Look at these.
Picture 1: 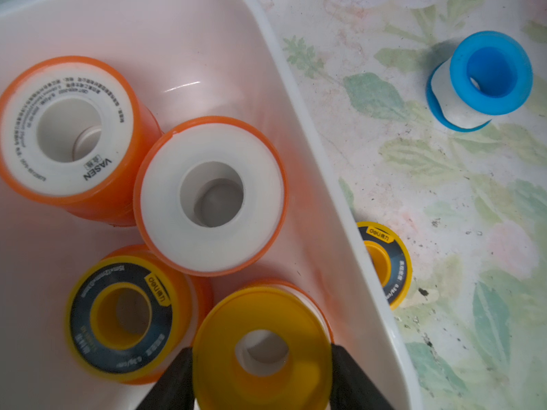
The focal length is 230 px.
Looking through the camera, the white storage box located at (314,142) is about 100 millimetres away.
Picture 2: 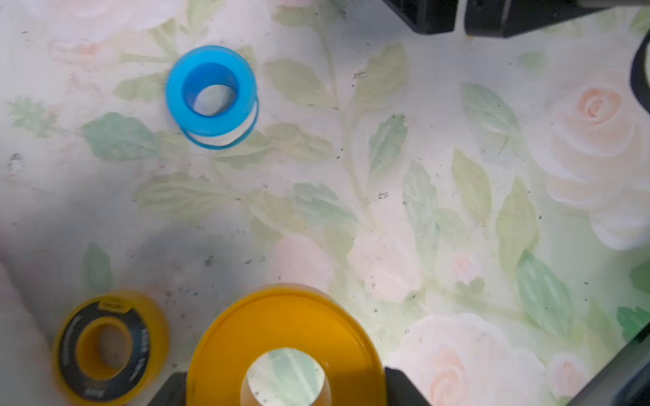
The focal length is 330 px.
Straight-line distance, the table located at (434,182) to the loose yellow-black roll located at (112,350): 213 millimetres.
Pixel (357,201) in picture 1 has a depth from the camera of 165 millimetres.
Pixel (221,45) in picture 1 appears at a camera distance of 138 millimetres.
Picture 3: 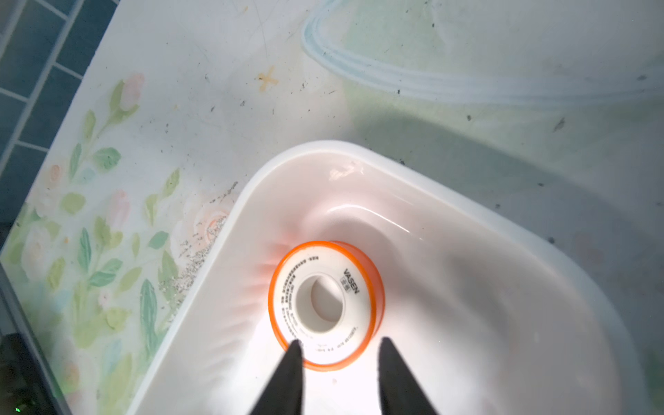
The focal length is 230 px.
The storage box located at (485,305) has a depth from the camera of 134 millimetres.
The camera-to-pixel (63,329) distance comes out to 269 millimetres.
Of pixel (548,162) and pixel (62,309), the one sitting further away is pixel (62,309).
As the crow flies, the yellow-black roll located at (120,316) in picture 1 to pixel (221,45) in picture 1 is 152 millimetres.
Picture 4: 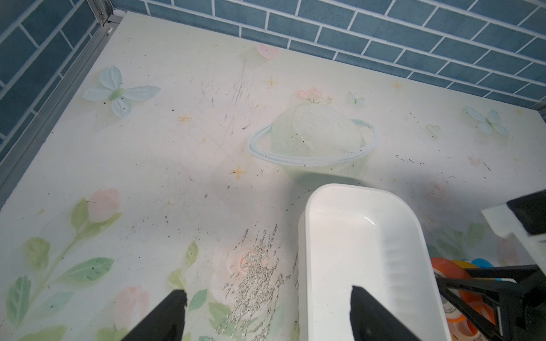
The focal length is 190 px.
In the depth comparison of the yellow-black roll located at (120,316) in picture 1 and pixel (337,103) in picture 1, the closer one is the yellow-black roll located at (120,316) in picture 1.
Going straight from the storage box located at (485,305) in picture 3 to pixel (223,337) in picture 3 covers 170 millimetres.
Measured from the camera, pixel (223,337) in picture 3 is 164 millimetres away.
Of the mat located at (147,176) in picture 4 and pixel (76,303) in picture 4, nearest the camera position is pixel (76,303) in picture 4.
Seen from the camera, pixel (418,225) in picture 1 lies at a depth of 166 millimetres.
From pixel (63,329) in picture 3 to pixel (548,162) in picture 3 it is 483 millimetres.
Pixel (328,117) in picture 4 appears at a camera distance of 407 millimetres.
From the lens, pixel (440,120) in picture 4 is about 474 millimetres away.
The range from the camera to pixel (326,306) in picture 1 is 144 millimetres.
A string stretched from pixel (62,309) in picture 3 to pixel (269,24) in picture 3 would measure 381 millimetres.
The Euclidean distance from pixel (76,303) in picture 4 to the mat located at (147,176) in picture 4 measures 163 millimetres.
